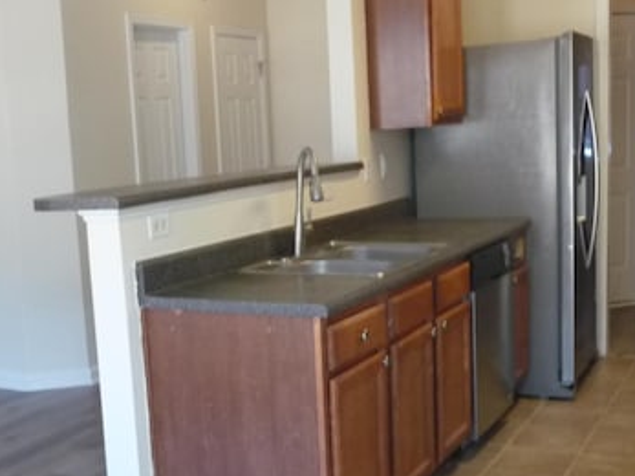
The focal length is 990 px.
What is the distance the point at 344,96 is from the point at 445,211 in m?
0.95

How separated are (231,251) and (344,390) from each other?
0.75 meters

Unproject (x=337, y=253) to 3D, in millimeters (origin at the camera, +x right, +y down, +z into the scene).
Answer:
(75, 60, 3775)

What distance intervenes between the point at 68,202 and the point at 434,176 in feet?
8.29

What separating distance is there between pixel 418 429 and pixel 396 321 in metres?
0.44

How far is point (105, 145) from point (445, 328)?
2562mm

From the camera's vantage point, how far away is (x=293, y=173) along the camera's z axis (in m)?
3.62

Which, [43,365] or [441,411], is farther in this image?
[43,365]

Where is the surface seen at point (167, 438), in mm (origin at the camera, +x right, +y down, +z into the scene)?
(-442, 590, 2860)

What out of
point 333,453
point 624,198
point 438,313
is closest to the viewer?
point 333,453

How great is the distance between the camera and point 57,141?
5128mm

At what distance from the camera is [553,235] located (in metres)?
4.68

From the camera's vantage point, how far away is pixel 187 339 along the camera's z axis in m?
2.79

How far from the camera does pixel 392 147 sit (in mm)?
4737

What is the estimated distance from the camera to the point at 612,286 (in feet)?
22.3

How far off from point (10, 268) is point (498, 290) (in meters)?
2.62

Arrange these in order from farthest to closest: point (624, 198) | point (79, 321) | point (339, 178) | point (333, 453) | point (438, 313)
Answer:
point (624, 198)
point (79, 321)
point (339, 178)
point (438, 313)
point (333, 453)

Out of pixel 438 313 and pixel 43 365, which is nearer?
pixel 438 313

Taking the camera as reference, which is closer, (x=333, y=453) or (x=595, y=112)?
(x=333, y=453)

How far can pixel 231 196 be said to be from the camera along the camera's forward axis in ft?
10.9

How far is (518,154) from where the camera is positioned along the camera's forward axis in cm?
471

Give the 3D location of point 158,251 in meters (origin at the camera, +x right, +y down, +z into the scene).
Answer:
(-0.47, 0.04, 2.91)

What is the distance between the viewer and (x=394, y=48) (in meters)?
4.31
